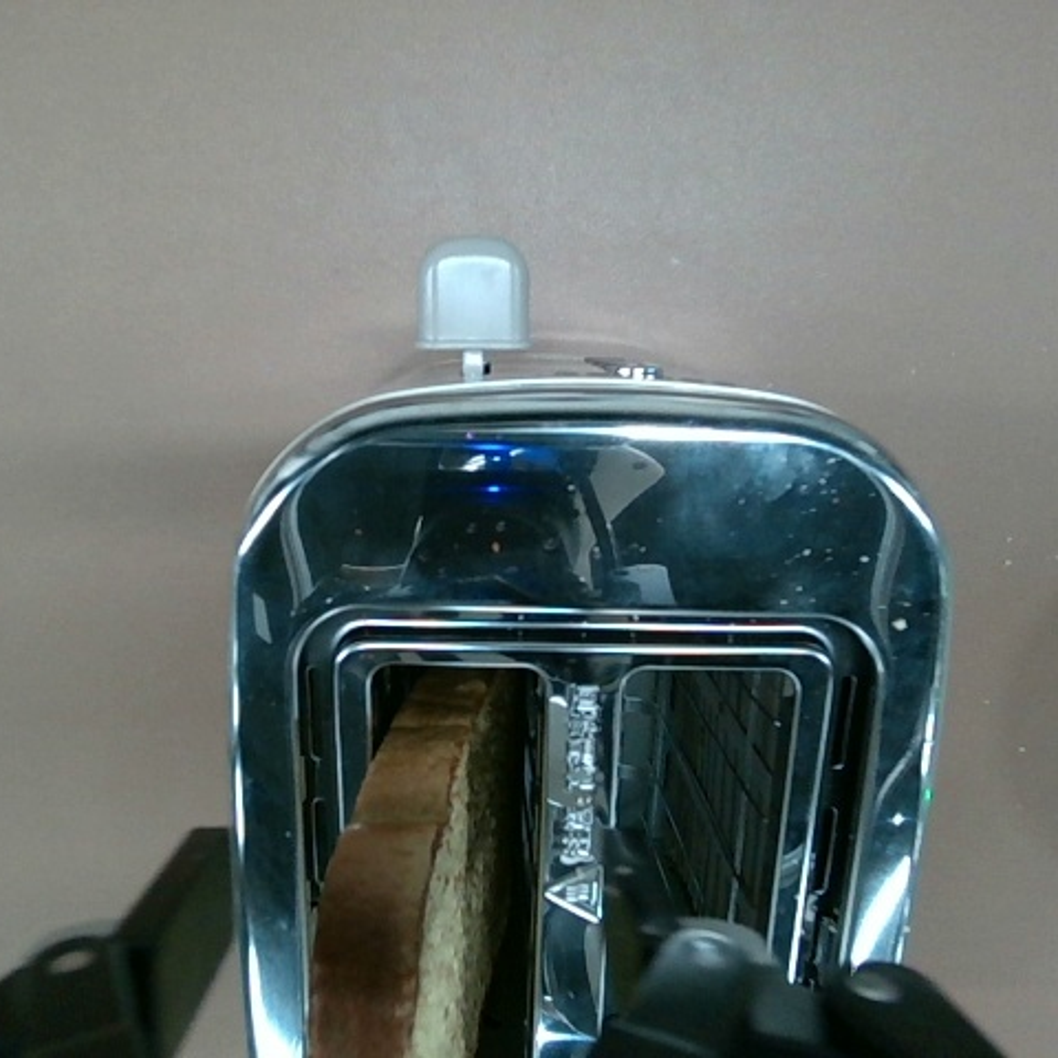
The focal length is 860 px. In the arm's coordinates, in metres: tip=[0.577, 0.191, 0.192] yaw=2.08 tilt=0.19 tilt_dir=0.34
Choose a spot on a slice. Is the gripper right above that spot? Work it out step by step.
Slice: pixel (411, 915)
Spot straight below the gripper: (416, 861)
Offset right in the image: about 0.000 m
Offset up in the image: about 0.001 m
Image right, in the arm's axes = (cos(yaw), sin(yaw)) = (cos(2.08), sin(2.08)) = (-0.487, 0.873)
Image up, in the arm's axes = (-sin(yaw), cos(yaw)) = (-0.873, -0.487)
Move = offset right * image right + offset up * image up = 0.000 * (-0.487, 0.873) + 0.001 * (-0.873, -0.487) = (-0.001, 0.000) m
Target = tip + move = (0.577, 0.191) + (-0.001, 0.000) = (0.576, 0.191) m
Length of the move = sqrt((-0.001)^2 + 0.000^2) = 0.001 m
Lined up (within 0.02 m)? 0.001 < 0.02, so yes
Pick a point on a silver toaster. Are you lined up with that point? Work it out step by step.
Silver toaster: pixel (706, 567)
Spot straight below the gripper: (416, 861)
Offset right in the image: about 0.057 m
Offset up in the image: about 0.053 m
Image right, in the arm's axes = (cos(yaw), sin(yaw)) = (cos(2.08), sin(2.08)) = (-0.487, 0.873)
Image up, in the arm's axes = (-sin(yaw), cos(yaw)) = (-0.873, -0.487)
Move = offset right * image right + offset up * image up = 0.057 * (-0.487, 0.873) + 0.053 * (-0.873, -0.487) = (-0.074, 0.024) m
Target = tip + move = (0.577, 0.191) + (-0.074, 0.024) = (0.503, 0.215) m
Length of the move = sqrt((-0.074)^2 + 0.024^2) = 0.078 m
Lined up (within 0.02 m)? 0.078 >= 0.02, so no
